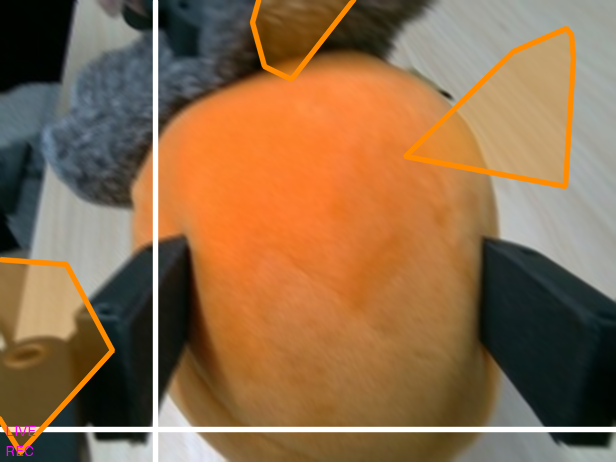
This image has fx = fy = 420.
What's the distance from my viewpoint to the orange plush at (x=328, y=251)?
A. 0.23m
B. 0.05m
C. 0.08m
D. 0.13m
C
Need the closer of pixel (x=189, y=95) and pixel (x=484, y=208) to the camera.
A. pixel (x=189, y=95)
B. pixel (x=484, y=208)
B
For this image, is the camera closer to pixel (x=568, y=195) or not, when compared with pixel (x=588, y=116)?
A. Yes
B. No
A
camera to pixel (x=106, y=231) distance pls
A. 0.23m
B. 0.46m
A
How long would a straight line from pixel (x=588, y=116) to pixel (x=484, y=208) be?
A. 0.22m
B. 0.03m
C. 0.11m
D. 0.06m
A
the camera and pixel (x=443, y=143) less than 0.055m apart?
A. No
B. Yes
A
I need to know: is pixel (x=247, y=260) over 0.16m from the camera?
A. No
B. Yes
A
